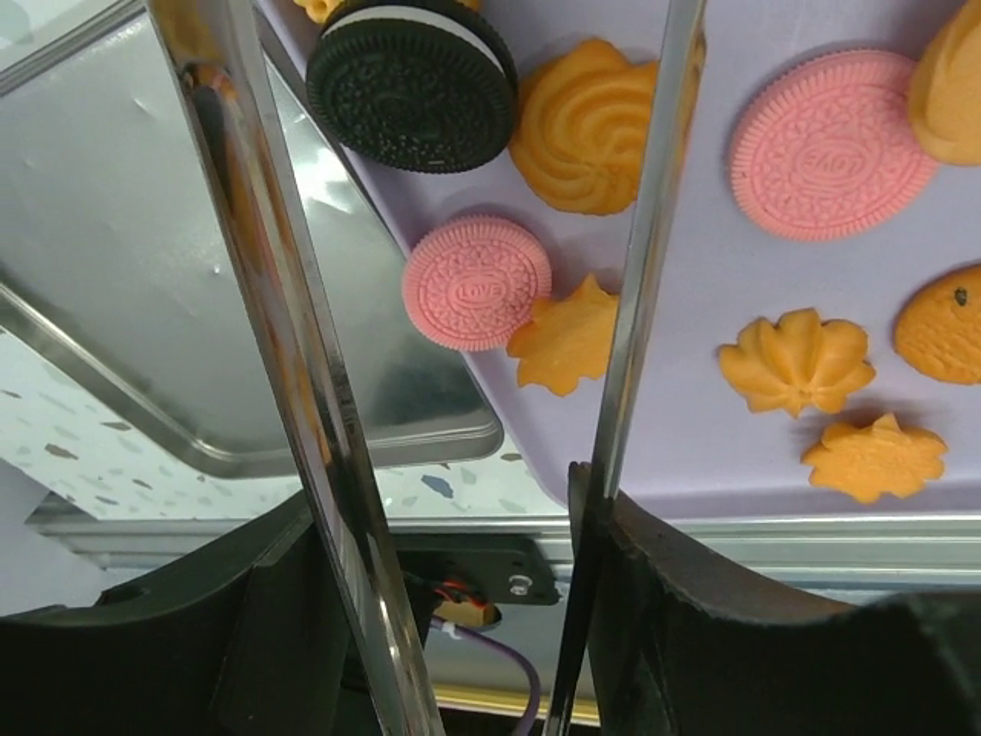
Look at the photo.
Query: Placing a thin print of this photo face down on a lightbox and looking down through the paper, which side would the round chip cookie at <938, 328> appear on: right or left?
Result: Left.
Query: Were the pink round at <825, 157> exchanged with an item placed at the very middle of the picture, in which direction, left or right, would the pink round at <825, 157> be carried?
Result: Left.
Query: In the camera image, with column numbers increasing rightward, does the pink round at <825, 157> have a larger or smaller column number than the gripper?
Result: Larger.
Query: Which direction, right or left, would a camera pan that heads away from the round chip cookie at <938, 328>?
Result: Left.
